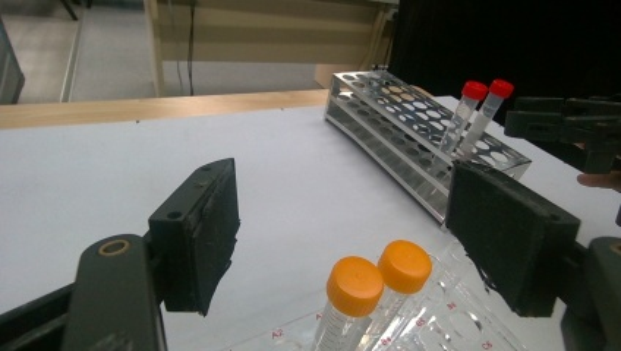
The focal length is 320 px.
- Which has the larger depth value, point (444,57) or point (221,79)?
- Point (221,79) is the more distant one.
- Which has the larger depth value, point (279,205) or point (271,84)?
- Point (271,84) is the more distant one.
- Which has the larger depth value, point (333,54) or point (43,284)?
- Point (333,54) is the more distant one.
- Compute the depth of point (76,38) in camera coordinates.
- It's about 242 cm away.
